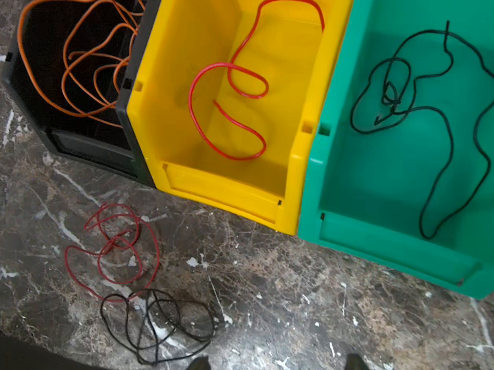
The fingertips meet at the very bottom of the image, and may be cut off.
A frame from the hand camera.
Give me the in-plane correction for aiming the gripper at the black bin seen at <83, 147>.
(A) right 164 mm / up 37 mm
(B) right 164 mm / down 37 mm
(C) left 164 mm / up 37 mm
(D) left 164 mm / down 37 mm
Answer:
C
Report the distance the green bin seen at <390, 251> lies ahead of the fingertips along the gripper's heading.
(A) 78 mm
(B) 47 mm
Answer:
A
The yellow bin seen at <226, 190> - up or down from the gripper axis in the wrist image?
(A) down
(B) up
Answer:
B
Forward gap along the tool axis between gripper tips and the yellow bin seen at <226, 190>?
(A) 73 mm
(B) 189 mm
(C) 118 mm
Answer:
C
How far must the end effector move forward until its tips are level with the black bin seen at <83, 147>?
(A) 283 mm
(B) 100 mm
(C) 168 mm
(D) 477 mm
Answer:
C
